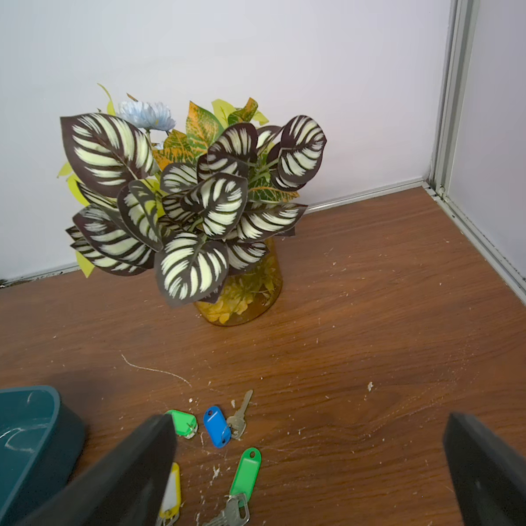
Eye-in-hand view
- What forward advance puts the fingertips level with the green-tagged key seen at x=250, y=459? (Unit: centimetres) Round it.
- 13 cm.
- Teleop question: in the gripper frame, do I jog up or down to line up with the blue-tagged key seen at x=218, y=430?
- Down.
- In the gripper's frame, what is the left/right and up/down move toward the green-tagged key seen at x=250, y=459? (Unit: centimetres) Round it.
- Left: 5 cm / down: 23 cm.
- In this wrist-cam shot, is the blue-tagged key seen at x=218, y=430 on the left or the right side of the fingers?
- Left.
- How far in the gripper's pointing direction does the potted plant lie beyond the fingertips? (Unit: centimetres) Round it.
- 17 cm.
